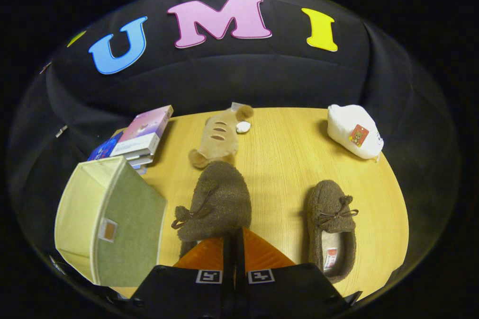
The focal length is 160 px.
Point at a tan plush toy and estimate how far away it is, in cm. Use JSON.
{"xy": [219, 147], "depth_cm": 37.7}
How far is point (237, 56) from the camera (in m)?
0.431
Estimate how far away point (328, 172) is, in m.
0.348
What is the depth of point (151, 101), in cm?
57.1
